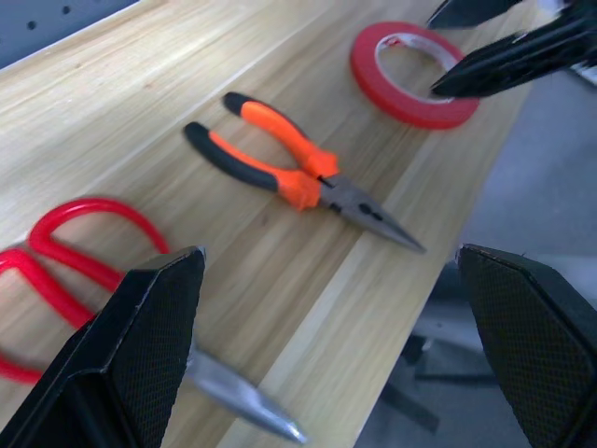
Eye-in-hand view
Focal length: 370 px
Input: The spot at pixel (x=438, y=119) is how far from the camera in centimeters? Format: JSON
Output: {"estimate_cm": 28.4}
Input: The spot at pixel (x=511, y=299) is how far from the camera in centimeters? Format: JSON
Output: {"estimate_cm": 7.3}
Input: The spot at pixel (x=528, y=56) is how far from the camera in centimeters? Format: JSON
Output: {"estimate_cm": 18.6}
